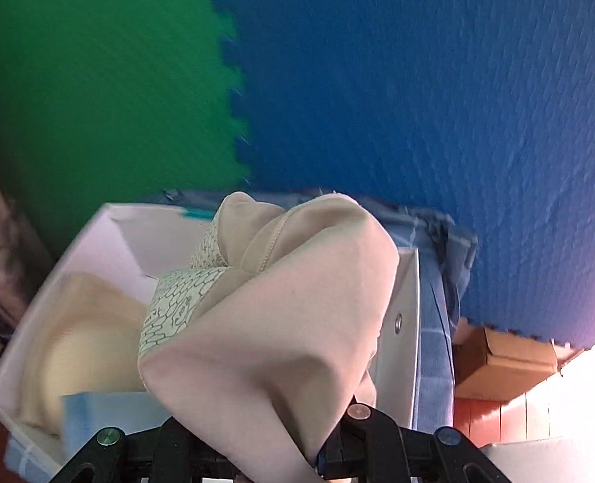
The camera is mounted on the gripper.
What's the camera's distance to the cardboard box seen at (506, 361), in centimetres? 52.5 cm.
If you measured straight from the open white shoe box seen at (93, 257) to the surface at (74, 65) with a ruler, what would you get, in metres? 0.349 m.
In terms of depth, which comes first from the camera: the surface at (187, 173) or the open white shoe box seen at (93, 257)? The open white shoe box seen at (93, 257).
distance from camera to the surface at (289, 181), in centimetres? 44.1 cm.
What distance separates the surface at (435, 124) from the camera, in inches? 12.6 in.
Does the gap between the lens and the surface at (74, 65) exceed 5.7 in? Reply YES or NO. YES.
